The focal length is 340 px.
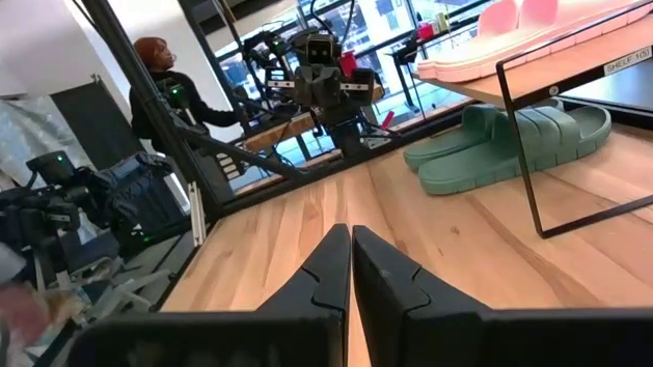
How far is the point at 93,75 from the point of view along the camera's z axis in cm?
337.4

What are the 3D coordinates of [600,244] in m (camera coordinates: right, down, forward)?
(0.246, 0.055, 0.302)

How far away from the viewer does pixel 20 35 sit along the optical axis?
128.59 inches

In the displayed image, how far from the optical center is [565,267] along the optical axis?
0.964 ft

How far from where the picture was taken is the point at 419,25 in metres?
4.266

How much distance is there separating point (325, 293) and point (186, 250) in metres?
0.729

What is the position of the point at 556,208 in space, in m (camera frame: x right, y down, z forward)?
(0.252, 0.028, 0.368)

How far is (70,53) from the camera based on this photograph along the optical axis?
10.893ft

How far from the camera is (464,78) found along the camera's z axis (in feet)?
1.319

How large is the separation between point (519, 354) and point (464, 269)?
33.4 centimetres

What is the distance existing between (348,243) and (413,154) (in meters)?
0.531

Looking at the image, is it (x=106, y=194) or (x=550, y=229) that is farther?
(x=106, y=194)

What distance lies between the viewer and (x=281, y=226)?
2.050ft

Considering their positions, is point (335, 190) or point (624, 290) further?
point (335, 190)

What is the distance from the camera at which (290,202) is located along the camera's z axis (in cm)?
72.4

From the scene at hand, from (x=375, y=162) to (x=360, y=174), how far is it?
0.061 meters

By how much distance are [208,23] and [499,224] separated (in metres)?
4.306

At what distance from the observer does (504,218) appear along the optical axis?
388 millimetres

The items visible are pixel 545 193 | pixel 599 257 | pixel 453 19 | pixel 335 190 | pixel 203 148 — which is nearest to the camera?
pixel 599 257

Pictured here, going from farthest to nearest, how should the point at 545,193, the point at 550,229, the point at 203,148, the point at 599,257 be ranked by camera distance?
the point at 203,148 > the point at 545,193 > the point at 550,229 > the point at 599,257

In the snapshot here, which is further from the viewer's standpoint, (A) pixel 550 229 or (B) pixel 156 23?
(B) pixel 156 23

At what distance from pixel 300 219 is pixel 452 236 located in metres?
0.297

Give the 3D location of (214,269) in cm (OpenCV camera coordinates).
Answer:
(-19.2, 14.6, 57.8)
